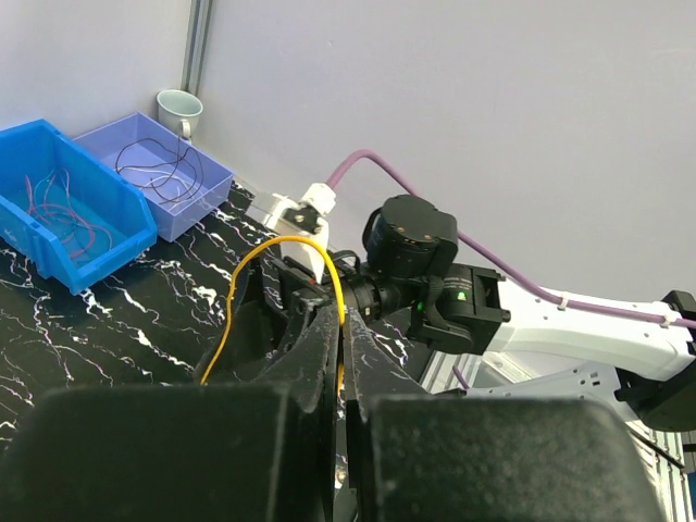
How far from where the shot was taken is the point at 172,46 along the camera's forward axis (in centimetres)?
78.8

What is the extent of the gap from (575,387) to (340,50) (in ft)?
2.027

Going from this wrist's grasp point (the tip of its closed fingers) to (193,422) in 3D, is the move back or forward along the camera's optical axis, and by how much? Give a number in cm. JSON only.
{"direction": "back", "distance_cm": 11.7}

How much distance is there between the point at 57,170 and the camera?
0.693m

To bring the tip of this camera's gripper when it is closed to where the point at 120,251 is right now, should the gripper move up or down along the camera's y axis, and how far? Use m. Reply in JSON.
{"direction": "up", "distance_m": 0.039}

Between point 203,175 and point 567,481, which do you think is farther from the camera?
point 203,175

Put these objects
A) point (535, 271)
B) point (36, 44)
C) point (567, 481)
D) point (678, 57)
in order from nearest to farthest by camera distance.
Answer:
point (567, 481) < point (678, 57) < point (36, 44) < point (535, 271)

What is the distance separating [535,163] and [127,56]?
705 mm

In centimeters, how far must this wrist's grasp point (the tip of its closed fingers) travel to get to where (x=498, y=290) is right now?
28.7

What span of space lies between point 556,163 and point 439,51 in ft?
0.819

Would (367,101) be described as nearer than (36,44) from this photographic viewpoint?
No

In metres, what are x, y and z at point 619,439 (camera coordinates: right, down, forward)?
(0.021, 0.013, 0.032)

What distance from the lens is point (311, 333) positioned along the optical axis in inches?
4.50

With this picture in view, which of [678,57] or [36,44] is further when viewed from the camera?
[36,44]

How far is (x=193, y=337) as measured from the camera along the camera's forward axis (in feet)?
2.131

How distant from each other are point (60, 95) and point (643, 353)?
84.9 cm

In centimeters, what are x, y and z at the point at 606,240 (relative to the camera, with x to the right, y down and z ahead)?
(41.7, -3.9, 68.4)

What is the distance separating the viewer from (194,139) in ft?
3.159

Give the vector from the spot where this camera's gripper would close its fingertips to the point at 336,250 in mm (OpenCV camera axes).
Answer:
(-26, -51, 780)

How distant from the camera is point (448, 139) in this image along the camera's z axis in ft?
2.332

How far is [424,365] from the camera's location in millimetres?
92

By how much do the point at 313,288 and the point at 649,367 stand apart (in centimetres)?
33.2

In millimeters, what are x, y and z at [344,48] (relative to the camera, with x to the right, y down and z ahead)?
(-9, -363, 706)

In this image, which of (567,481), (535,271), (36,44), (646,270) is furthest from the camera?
(535,271)

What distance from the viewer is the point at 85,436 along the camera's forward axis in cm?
3.1

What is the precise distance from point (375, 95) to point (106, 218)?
1.639ft

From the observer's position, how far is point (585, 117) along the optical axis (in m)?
0.605
